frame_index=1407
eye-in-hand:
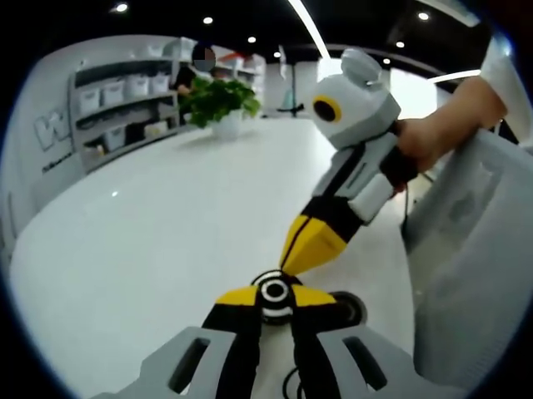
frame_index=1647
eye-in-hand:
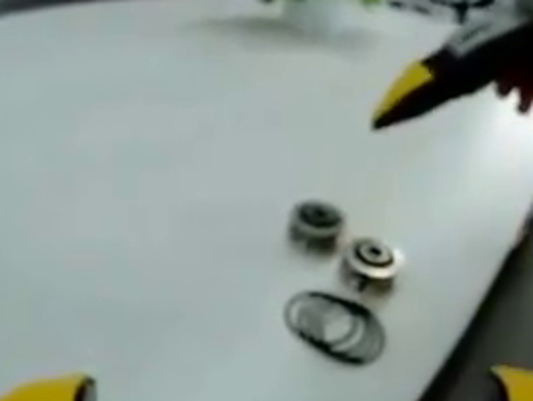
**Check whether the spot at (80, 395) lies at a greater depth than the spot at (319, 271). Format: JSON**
{"answer": false}

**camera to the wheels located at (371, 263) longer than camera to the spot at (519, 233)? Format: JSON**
{"answer": false}

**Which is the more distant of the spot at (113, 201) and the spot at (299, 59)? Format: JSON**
{"answer": "spot at (299, 59)"}

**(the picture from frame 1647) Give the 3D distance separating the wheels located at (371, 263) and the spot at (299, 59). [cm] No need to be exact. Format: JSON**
{"answer_cm": 55}

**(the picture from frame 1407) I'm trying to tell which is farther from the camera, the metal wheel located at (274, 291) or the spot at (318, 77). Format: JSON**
{"answer": "spot at (318, 77)"}

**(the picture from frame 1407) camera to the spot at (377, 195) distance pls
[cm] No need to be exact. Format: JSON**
{"answer_cm": 10}

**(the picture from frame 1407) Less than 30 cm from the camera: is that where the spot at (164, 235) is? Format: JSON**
{"answer": true}

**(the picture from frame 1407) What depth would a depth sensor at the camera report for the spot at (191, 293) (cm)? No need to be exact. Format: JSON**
{"answer_cm": 13}

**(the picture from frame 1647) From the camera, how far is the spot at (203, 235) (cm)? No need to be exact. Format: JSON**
{"answer_cm": 31}

